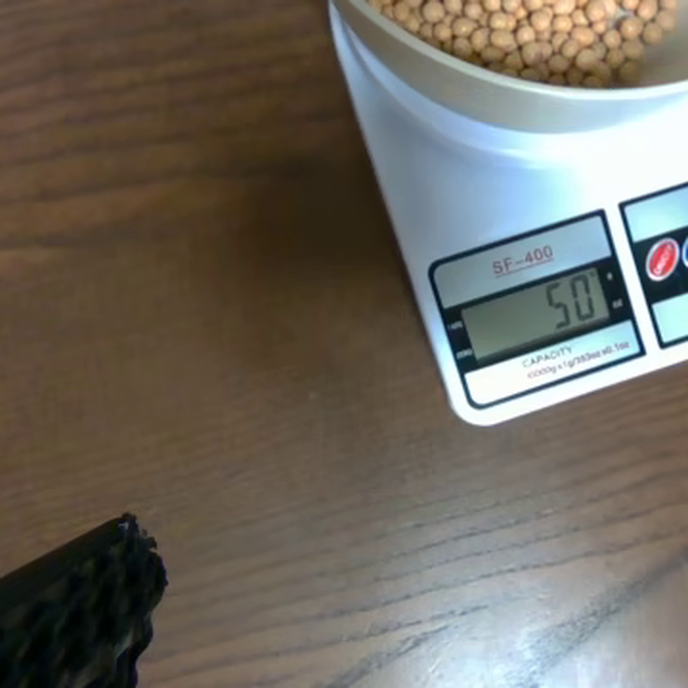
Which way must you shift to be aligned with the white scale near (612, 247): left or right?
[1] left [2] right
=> [2]
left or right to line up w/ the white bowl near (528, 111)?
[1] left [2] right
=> [2]
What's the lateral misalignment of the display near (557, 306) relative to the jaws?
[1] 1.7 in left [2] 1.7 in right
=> [2]
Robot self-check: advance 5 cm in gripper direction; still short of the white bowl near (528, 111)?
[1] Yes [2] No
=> [1]
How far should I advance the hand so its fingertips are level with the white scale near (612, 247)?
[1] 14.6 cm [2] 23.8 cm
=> [1]
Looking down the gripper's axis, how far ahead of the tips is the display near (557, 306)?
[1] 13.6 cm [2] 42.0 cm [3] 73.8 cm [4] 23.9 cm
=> [1]
